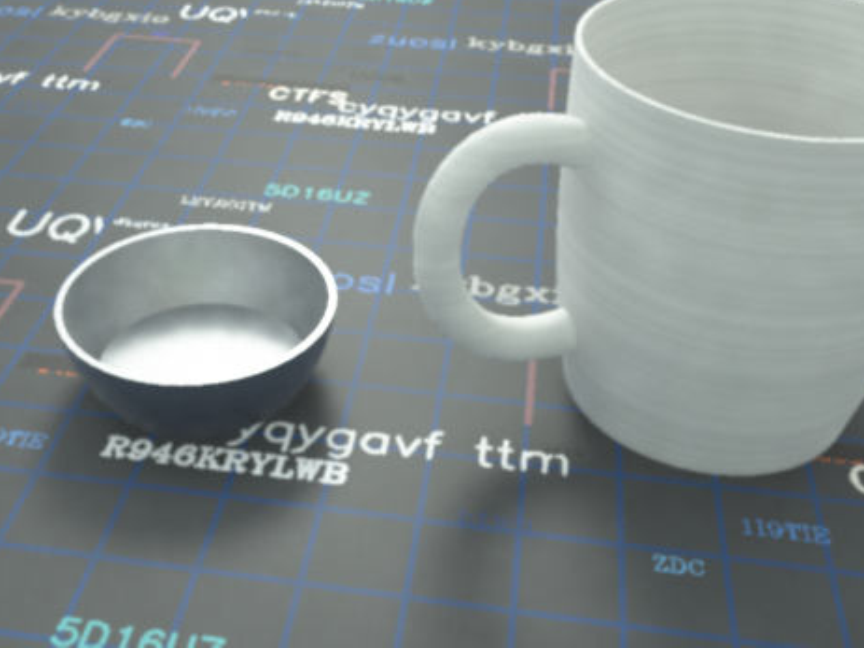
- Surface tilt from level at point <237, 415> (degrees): 67 deg
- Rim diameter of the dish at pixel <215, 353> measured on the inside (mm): 62mm
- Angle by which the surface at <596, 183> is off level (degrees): 89 deg
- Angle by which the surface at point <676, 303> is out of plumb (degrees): 4 deg
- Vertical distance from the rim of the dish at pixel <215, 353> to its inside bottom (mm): 19mm
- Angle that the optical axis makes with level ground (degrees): 36 deg
